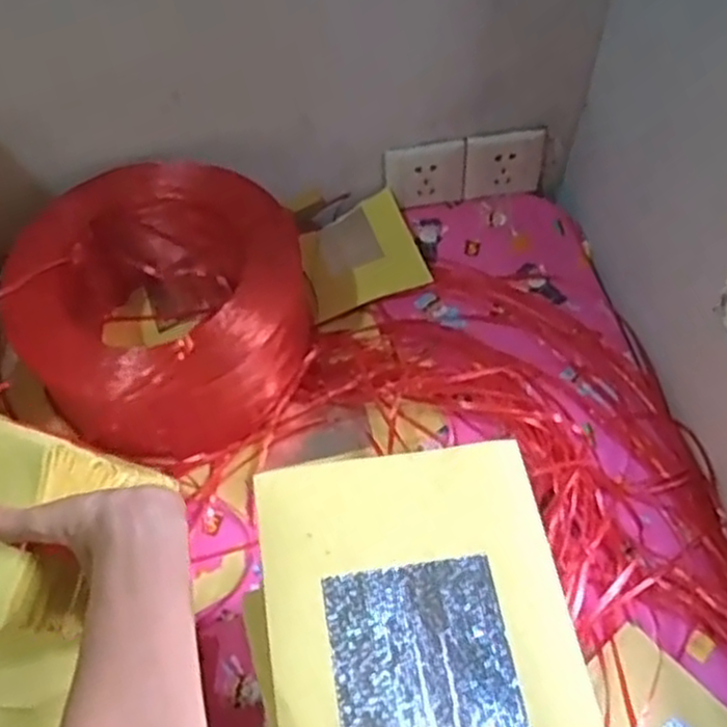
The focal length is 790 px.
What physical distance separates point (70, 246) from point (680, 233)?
1.790 ft

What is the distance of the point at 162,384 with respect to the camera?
67.4 cm

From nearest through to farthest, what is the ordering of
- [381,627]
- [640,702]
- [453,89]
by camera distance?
[381,627]
[640,702]
[453,89]

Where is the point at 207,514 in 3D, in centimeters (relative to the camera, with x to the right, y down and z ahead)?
(-13.9, 13.4, 70.1)

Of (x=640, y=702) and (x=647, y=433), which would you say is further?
(x=647, y=433)

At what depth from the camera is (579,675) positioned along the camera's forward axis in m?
0.407

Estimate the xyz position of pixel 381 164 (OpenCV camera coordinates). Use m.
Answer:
(0.020, -0.217, 0.861)

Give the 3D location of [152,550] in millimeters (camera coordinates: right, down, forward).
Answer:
(-114, 101, 425)

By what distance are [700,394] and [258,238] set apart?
0.421 metres

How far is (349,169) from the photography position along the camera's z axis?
0.863 metres

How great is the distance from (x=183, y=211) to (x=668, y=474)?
1.634 feet

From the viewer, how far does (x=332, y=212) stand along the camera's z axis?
904mm

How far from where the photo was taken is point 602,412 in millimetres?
739

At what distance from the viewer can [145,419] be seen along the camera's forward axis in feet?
2.337

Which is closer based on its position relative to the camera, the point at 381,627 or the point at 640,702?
the point at 381,627

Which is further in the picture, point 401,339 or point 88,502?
point 401,339

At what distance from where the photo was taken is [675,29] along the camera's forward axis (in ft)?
2.018

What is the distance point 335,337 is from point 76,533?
0.385 m

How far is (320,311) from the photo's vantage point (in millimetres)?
820

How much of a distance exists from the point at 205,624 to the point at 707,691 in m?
0.391

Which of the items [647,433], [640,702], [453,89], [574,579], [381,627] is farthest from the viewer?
[453,89]

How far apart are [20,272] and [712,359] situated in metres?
0.598

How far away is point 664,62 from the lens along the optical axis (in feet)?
2.096
